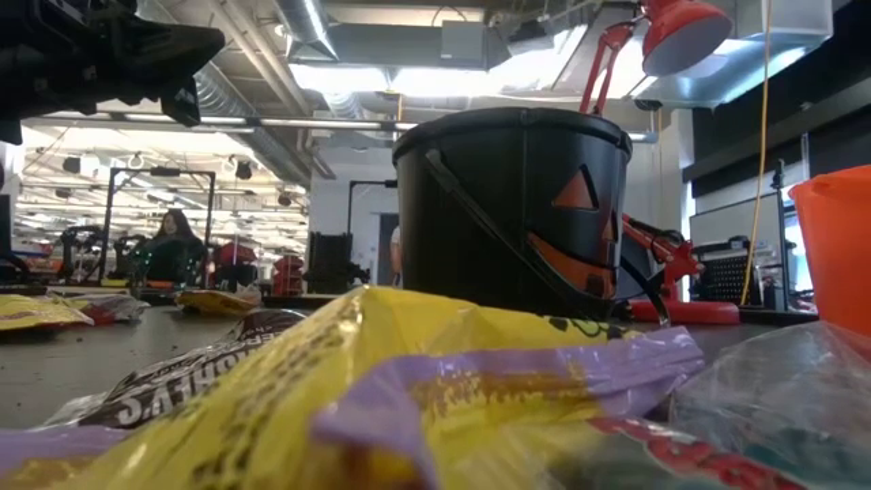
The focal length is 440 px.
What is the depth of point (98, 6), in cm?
37.8
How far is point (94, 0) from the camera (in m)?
0.37
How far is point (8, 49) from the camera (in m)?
0.36
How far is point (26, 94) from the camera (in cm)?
36.8
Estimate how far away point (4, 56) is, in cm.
35.9
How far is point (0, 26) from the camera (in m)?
0.37
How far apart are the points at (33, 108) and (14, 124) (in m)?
0.04
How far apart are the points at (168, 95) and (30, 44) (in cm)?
10.1
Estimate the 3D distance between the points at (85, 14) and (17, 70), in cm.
7.1
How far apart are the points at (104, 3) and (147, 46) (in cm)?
6.6
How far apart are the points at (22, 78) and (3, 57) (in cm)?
2.1
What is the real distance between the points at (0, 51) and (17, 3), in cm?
10.9
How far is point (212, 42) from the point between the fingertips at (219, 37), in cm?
1.0
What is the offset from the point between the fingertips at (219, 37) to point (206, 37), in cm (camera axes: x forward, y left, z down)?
-0.7, 0.8, 0.3
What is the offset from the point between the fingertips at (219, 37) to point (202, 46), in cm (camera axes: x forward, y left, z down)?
-0.8, 1.1, 1.2
